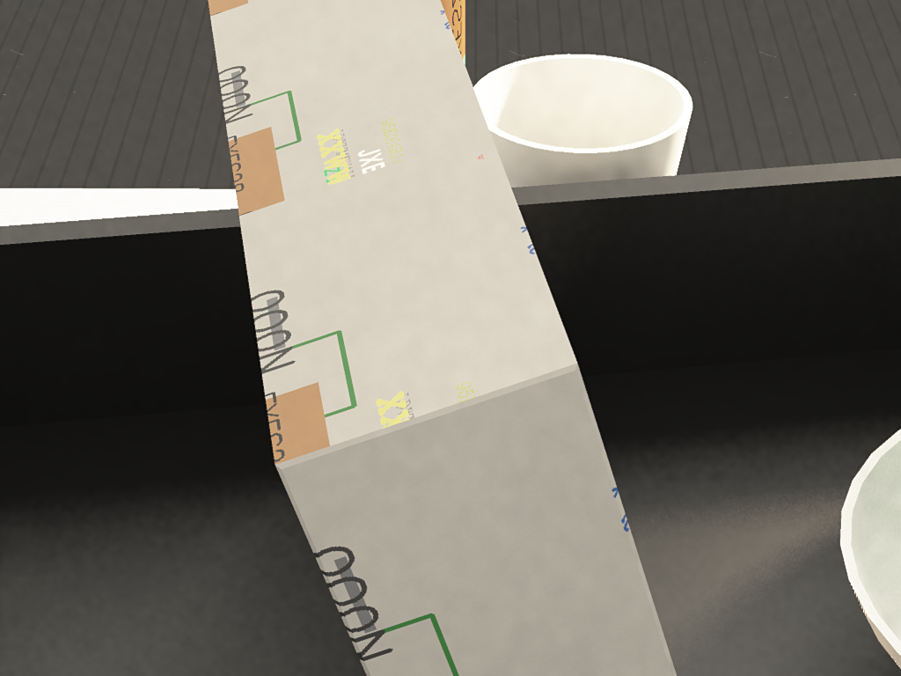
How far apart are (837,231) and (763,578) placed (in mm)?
144

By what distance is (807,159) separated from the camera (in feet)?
8.74

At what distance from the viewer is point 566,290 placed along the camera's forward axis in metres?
0.73

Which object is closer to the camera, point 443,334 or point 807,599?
point 443,334

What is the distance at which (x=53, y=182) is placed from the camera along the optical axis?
2.61 meters

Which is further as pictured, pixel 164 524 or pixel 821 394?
pixel 821 394

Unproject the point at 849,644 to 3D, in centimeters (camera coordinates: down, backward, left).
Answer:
(9.2, -62.9, -12.0)

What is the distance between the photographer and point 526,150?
74.3 cm

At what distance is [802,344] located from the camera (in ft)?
2.50

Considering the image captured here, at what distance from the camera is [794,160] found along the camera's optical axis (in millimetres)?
2661

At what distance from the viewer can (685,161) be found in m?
2.66

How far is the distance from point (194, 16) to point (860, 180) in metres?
2.41

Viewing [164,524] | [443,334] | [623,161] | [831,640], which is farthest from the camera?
[623,161]

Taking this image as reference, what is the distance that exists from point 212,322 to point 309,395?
0.34 m

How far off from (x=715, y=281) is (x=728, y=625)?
14.9 cm

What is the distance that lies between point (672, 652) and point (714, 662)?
0.01 metres

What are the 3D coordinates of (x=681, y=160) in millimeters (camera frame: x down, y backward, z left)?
(-225, -2662, -293)

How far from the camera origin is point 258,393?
0.73 metres

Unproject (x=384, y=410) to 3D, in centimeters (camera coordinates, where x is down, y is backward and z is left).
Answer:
(1.3, -37.3, 1.2)

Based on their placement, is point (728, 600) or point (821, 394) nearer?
point (728, 600)

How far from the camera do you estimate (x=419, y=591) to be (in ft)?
1.28

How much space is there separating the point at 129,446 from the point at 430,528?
35.1cm

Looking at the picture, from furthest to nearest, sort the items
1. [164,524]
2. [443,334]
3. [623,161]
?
1. [623,161]
2. [164,524]
3. [443,334]
